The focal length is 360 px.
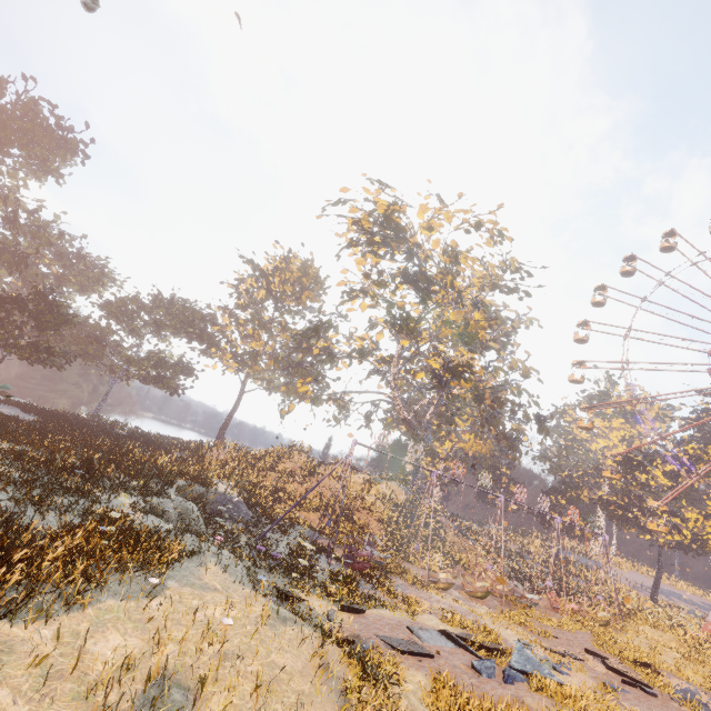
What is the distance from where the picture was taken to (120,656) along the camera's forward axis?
17.5 feet

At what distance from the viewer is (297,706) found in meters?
5.28

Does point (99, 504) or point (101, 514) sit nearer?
point (101, 514)

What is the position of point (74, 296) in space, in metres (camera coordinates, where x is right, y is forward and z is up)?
(-38.98, 49.41, 8.26)

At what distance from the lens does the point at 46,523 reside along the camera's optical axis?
8.63 m

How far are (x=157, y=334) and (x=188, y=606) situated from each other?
46567 mm

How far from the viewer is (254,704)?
5.25 metres

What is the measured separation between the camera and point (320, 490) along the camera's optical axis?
3109 cm

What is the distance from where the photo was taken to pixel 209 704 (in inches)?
204

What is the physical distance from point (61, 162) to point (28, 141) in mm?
4940

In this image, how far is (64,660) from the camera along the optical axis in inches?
193

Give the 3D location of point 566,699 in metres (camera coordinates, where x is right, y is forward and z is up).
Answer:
(5.85, 9.88, -9.56)

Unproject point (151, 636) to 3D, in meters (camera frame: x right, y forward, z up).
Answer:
(-3.43, 5.98, -4.72)

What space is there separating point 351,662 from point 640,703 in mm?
13496

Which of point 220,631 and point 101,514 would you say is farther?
point 101,514

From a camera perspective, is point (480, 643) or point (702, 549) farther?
point (702, 549)

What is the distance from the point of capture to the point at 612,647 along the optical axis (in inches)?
773

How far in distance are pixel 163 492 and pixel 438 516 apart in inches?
1005

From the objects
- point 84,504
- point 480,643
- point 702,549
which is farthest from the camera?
point 702,549

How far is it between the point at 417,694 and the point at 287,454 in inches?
1033

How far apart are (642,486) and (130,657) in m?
58.6

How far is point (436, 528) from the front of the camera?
29.9 meters

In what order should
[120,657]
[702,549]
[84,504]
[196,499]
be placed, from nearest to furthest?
[120,657] < [84,504] < [196,499] < [702,549]
